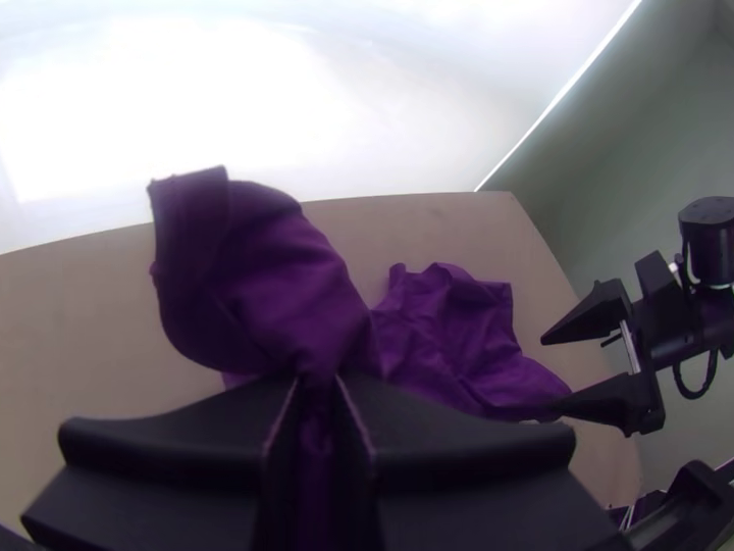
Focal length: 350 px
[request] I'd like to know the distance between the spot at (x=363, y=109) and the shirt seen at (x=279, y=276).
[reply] 59cm
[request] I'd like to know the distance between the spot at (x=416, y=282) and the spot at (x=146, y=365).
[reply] 30cm
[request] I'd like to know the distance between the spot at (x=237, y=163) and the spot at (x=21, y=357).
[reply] 49cm
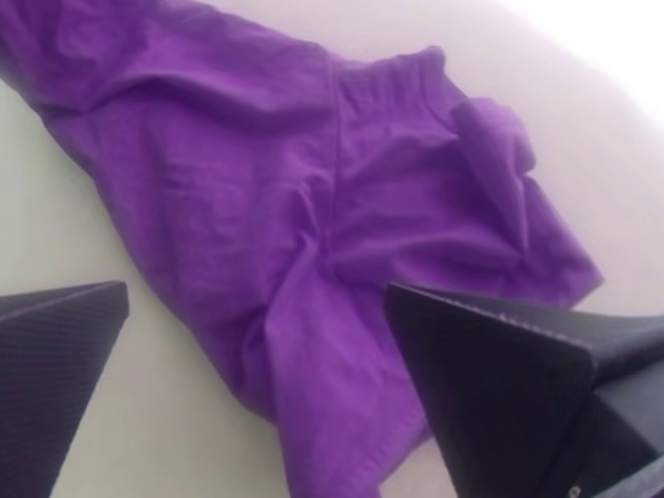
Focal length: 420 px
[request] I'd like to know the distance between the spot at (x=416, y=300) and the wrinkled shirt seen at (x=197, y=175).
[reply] 16cm
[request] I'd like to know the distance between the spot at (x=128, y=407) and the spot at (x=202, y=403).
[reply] 5cm
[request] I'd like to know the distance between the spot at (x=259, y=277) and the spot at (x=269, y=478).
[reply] 13cm
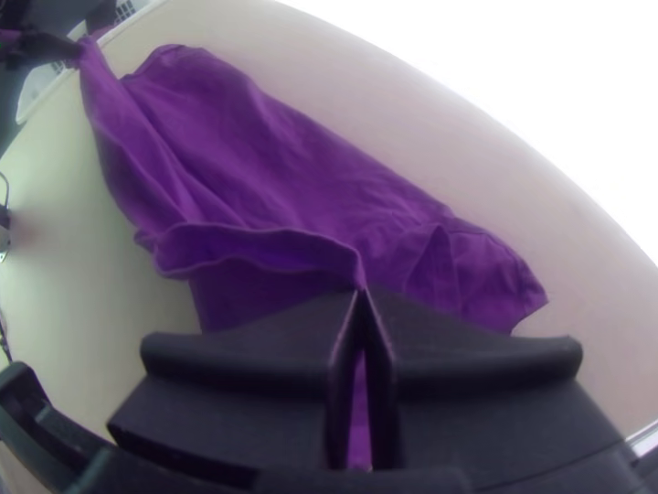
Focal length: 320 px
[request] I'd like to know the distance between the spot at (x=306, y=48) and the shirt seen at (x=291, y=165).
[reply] 22cm
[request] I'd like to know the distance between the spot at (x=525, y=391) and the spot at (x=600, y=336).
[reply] 34cm
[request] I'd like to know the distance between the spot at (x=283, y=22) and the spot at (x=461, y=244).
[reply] 44cm
